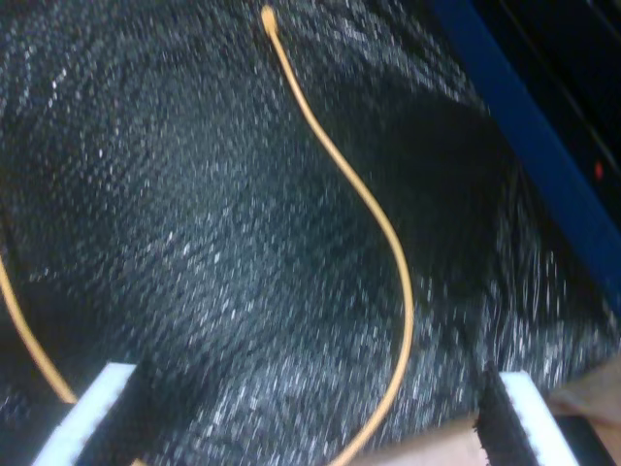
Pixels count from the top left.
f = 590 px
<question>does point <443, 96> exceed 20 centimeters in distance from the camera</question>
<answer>yes</answer>
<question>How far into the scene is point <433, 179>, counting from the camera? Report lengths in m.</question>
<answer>Point <433, 179> sits about 0.531 meters away.</answer>
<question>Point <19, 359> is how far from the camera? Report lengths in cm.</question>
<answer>It's about 43.4 centimeters away.</answer>
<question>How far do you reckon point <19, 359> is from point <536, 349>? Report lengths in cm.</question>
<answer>My estimate is 38.7 centimeters.</answer>
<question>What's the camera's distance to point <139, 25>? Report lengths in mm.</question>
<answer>The depth is 592 millimeters.</answer>
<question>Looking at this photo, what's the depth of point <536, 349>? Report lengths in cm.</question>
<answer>It's about 46.1 centimeters away.</answer>
